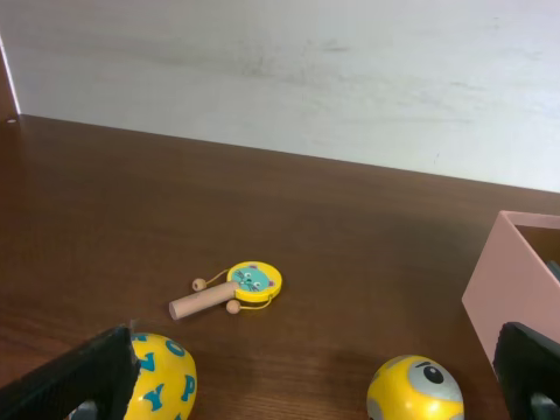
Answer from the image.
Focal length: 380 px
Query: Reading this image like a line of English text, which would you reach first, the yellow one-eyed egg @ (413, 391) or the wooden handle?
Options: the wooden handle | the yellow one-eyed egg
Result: the wooden handle
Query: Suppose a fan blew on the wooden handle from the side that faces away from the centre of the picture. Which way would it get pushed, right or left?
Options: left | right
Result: right
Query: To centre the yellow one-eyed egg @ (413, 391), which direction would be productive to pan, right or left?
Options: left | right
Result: right
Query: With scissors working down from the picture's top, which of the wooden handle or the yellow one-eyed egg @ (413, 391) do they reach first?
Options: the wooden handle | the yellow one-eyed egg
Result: the wooden handle
